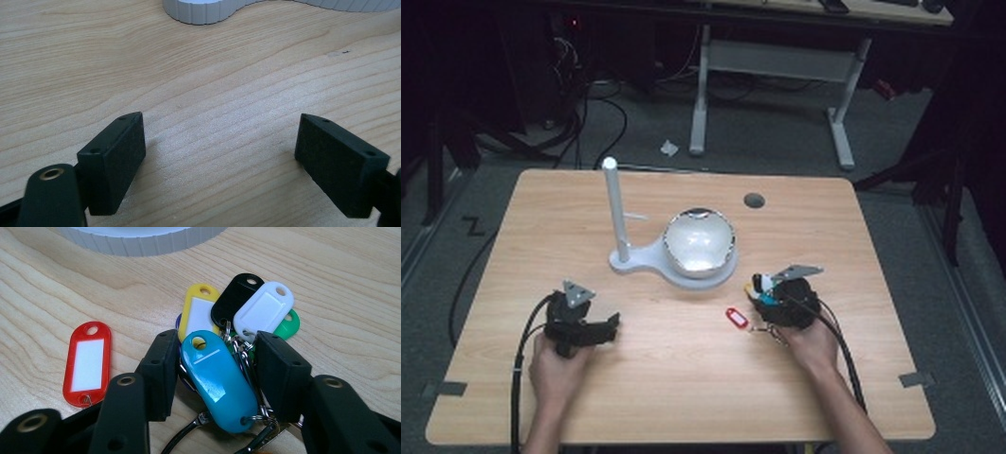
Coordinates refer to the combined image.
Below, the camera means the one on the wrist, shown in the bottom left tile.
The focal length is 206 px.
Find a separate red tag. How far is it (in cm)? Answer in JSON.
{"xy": [88, 362], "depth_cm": 10.5}
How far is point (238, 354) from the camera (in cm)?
9.1
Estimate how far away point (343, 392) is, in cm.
5.9
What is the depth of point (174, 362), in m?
0.083
